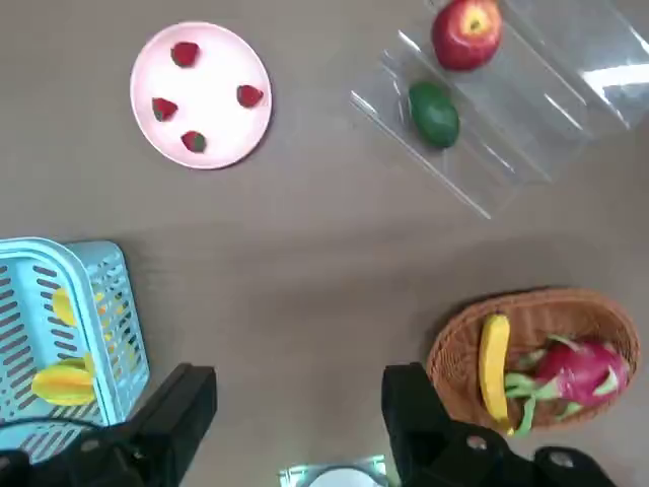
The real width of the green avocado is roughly 5.4 cm.
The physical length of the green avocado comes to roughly 9.7 cm.
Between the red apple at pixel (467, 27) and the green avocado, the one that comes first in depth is the red apple.
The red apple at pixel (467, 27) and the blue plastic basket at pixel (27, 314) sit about 75.0 cm from each other.
